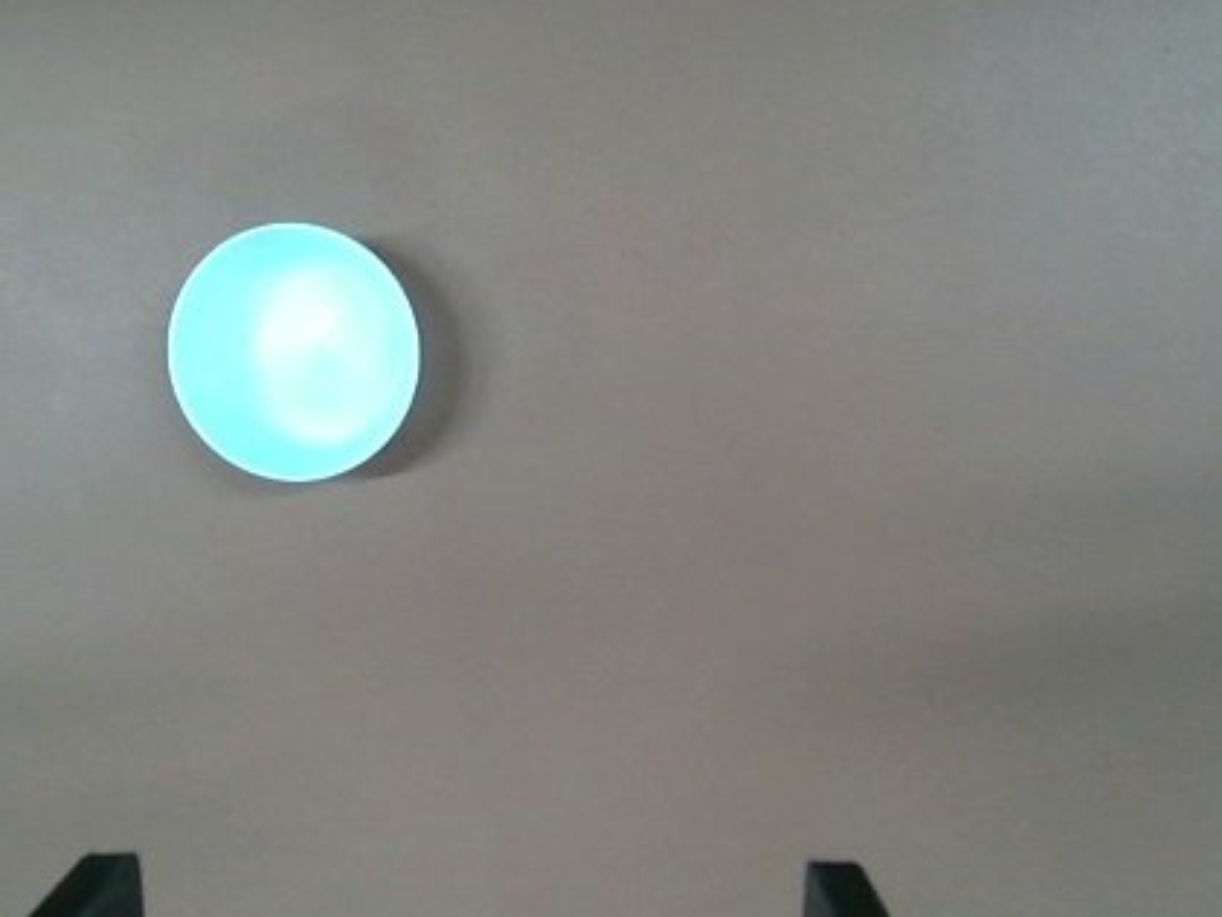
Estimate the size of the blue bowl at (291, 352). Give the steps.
Real size ≈ 12.4 cm
Edges: (294, 224), (294, 483)
Size in pixels = 483 − 224 = 259 px
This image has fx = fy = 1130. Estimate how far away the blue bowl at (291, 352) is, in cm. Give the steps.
Distance = focal length × real size / size in pixels = 1130 × 12.4 / 259 = 54.1 cm
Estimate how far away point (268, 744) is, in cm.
59.3
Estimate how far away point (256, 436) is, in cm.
55.7
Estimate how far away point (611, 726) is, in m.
0.580
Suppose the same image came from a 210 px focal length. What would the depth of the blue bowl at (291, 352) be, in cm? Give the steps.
Distance = focal length × real size / size in pixels = 210 × 12.4 / 259 = 10.1 cm
